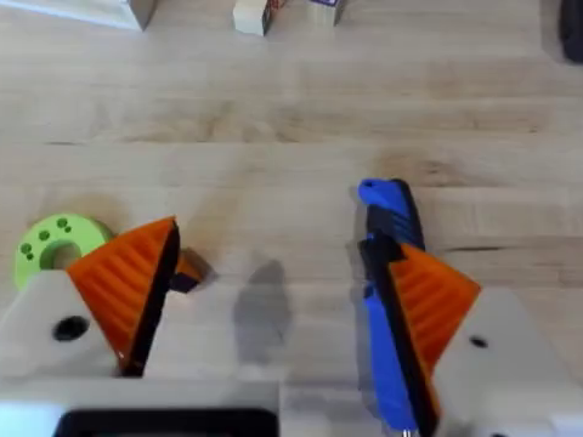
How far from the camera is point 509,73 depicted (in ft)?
1.459

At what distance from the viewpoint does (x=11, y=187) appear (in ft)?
1.375

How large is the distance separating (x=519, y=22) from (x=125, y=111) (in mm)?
408

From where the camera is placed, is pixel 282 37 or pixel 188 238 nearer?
pixel 188 238

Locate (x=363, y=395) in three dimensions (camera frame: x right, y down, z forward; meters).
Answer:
(0.060, 0.147, 0.375)

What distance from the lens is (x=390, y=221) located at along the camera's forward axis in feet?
1.223

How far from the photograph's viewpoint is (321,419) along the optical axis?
14.62 inches

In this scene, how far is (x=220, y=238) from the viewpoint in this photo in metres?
0.407

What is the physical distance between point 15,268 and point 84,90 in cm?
19.0

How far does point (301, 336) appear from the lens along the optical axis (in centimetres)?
38.6

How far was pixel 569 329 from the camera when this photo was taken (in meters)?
0.387

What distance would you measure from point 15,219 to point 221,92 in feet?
0.766

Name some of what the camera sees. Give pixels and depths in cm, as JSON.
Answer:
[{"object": "screwdriver", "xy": [385, 362], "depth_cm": 34.3}]

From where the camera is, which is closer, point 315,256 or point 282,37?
point 315,256

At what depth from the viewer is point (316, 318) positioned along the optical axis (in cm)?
39.0

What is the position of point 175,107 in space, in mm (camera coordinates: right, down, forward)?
(-116, -112, 438)

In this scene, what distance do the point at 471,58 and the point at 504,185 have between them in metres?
0.134
